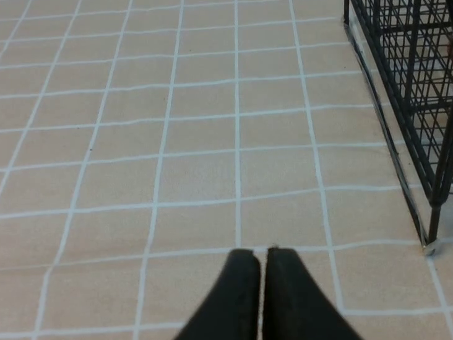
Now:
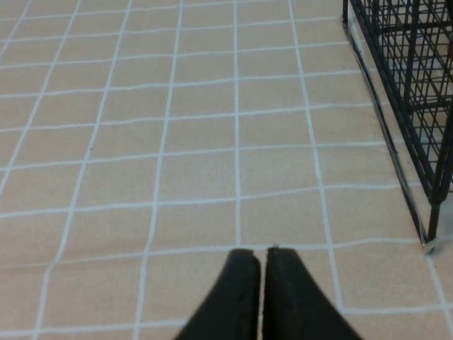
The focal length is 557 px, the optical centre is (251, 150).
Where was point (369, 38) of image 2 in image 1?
[370, 38]
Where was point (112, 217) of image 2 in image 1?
[112, 218]
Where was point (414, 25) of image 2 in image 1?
[415, 25]
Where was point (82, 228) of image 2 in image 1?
[82, 230]
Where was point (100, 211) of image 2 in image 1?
[100, 212]
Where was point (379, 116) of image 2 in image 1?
[379, 117]
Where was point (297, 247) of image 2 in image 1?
[297, 248]
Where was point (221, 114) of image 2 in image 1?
[221, 115]
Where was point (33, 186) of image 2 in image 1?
[33, 187]
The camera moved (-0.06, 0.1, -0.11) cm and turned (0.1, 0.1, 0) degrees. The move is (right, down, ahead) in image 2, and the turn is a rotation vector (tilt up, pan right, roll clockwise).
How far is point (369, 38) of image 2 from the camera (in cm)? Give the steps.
In image 1: (370, 38)
Lens distortion: small
With the camera's turn undone = (370, 38) rotated by (-0.1, -0.1, 0) degrees = (369, 39)
Disparity in y = 39 − 38 = 1 px, too small to triangulate
Estimated depth ≈ 37.4 cm
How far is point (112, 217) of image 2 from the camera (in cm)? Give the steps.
In image 1: (112, 218)
Lens distortion: small
With the camera's turn undone = (112, 218) rotated by (-0.1, -0.1, 0) degrees = (111, 219)
Disparity in y = 219 − 217 = 2 px, too small to triangulate
Estimated depth ≈ 31.6 cm
